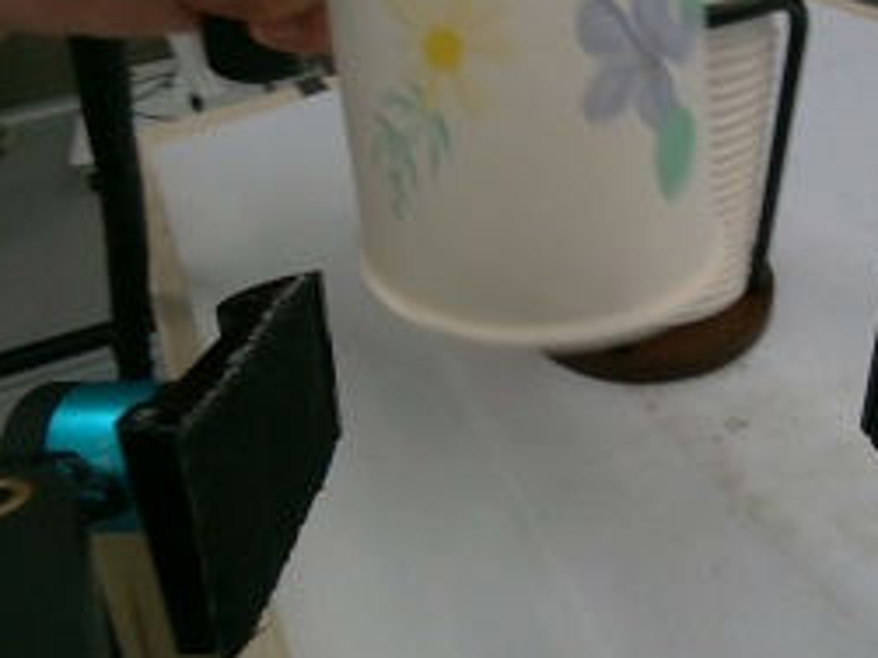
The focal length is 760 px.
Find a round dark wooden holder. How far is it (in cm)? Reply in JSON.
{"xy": [704, 344], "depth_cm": 29.0}
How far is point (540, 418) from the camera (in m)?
0.282
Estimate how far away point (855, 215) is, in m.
0.367
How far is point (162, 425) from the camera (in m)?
0.070
